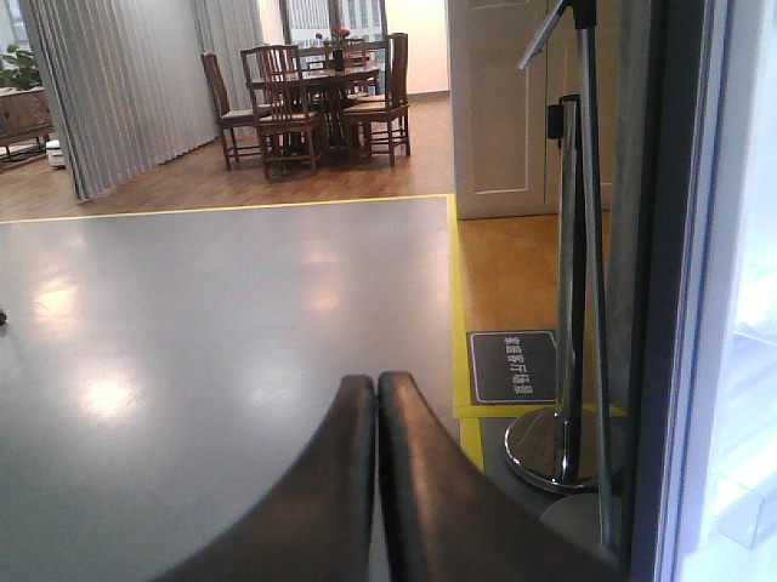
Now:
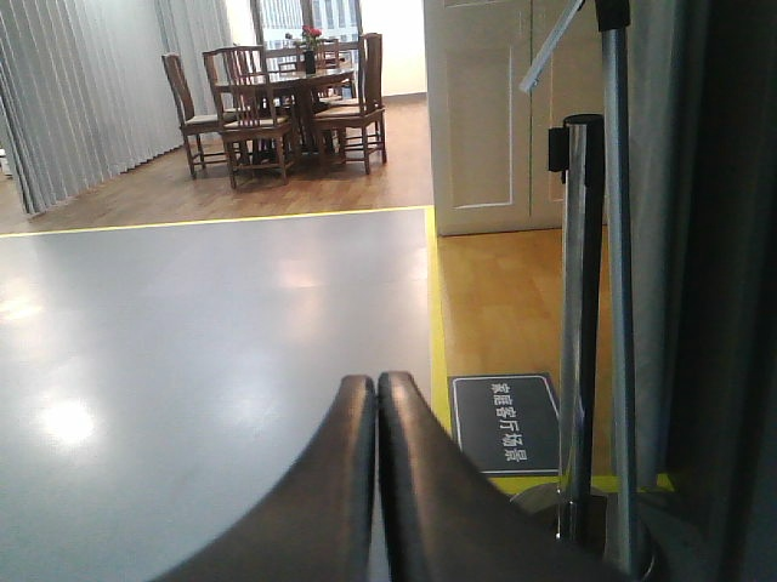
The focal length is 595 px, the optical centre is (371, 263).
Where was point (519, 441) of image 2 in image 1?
[526, 379]
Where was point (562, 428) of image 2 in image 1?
[559, 354]
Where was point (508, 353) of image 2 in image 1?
[519, 314]
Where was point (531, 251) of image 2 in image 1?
[544, 232]
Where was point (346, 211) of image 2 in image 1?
[373, 198]
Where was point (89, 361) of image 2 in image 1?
[150, 320]
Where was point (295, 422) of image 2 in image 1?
[334, 365]
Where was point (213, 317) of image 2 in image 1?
[256, 286]
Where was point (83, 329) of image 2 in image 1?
[141, 295]
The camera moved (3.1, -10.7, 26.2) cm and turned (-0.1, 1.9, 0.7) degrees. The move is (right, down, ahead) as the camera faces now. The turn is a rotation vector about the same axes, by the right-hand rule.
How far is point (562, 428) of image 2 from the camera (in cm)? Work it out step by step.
Same point in image 1: (559, 354)
Lens distortion: small
With the camera's turn undone = (559, 354) rotated by (0.1, -1.9, -0.7) degrees = (539, 350)
Disparity in y = 350 − 428 = -78 px
Pixels from centre = 350 − 263 = 87 px
Depth = (focal length × move down − pixels from centre × move ahead) / disparity = (595 × (-10.7) − 87 × 26.2) / (-78) = (-6366.5 − 2279.4) / (-78) = -8645.9 / (-78) = 110.8 cm
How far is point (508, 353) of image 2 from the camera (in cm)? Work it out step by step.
Same point in image 1: (519, 314)
Lens distortion: small
With the camera's turn undone = (519, 314) rotated by (0.1, -1.9, -0.7) degrees = (499, 311)
Disparity in y = 311 − 353 = -42 px
Pixels from centre = 311 − 263 = 48 px
Depth = (focal length × move down − pixels from centre × move ahead) / disparity = (595 × (-10.7) − 48 × 26.2) / (-42) = (-6366.5 − 1257.6) / (-42) = -7624.1 / (-42) = 181.5 cm
